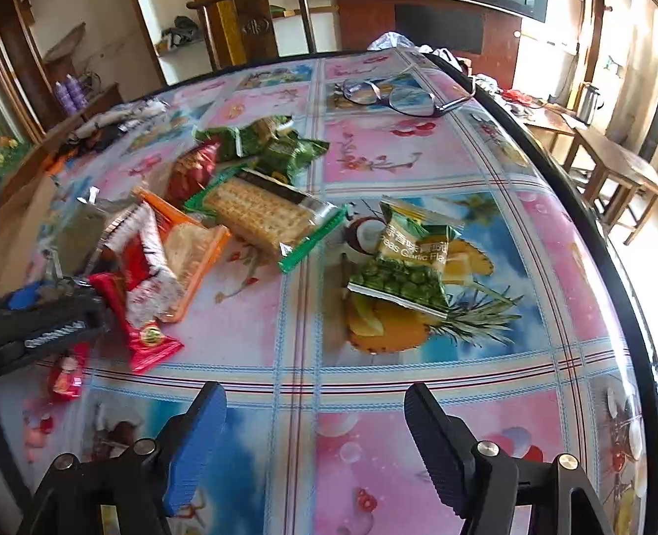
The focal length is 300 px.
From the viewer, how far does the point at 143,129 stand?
396 millimetres

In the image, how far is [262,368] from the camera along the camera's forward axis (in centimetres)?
14.6

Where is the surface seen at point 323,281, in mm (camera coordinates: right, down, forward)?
(-3, 8, 176)

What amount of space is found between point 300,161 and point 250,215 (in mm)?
63

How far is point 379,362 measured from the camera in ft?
0.471

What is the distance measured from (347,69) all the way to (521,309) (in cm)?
46.6

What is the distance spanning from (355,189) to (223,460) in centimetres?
19.9

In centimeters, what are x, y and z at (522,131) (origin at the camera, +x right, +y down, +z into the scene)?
(22.4, -16.5, 27.5)

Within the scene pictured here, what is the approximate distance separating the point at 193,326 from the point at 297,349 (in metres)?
0.066

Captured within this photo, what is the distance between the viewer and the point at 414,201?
0.694ft

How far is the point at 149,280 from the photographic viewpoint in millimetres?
144

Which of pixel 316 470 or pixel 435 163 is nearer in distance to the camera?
pixel 316 470

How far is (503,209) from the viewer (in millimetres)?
195

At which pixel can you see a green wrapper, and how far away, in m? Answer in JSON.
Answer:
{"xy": [265, 217], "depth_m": 0.186}

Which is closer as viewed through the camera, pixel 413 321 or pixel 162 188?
pixel 413 321

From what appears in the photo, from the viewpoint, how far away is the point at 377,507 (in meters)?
0.100

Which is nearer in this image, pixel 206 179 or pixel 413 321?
pixel 413 321

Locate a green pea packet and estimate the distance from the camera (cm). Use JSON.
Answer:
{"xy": [408, 266], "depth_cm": 14.8}

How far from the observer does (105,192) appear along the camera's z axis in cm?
28.4
